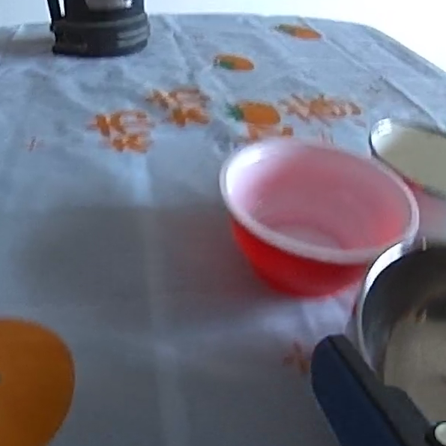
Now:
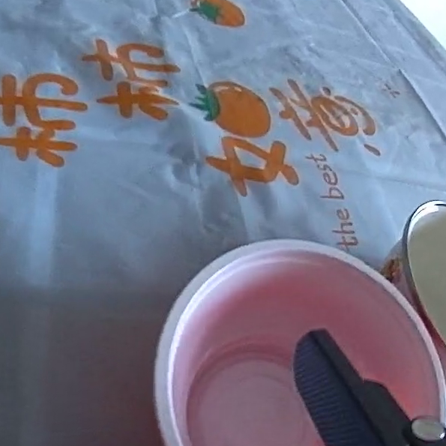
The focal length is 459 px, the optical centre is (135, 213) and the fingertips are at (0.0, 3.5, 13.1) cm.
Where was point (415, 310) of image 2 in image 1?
[390, 170]
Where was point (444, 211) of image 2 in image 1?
[407, 126]
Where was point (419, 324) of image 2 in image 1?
[394, 177]
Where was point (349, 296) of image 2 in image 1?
[340, 168]
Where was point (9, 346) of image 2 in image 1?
[131, 231]
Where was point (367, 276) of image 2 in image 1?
[352, 156]
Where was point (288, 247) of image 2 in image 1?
[289, 143]
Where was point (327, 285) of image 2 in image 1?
[325, 165]
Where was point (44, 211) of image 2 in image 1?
[140, 172]
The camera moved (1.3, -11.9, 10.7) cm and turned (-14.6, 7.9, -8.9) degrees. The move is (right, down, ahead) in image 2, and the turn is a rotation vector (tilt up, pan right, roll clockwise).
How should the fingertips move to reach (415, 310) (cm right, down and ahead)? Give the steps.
Same point in image 1: (390, 170)
Lens distortion: too large to triangulate
Depth by eye ≈ 16.0 cm
Right of the camera ≈ 11.5 cm
Down from the camera ≈ 4.0 cm
Offset = (right, down, depth) - fingertips = (11.5, 4.0, 16.0) - (0.0, 3.5, 13.1) = (11.5, 0.5, 2.9) cm
Between the fingers? no
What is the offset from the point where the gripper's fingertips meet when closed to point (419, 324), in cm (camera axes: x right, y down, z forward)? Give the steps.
Same point in image 1: (394, 177)
Lens distortion: too large to triangulate
Depth by eye ≈ 15.6 cm
Right of the camera ≈ 11.5 cm
Down from the camera ≈ 4.5 cm
Offset = (right, down, depth) - fingertips = (11.5, 4.5, 15.6) - (0.0, 3.5, 13.1) = (11.5, 1.0, 2.5) cm
Between the fingers? no
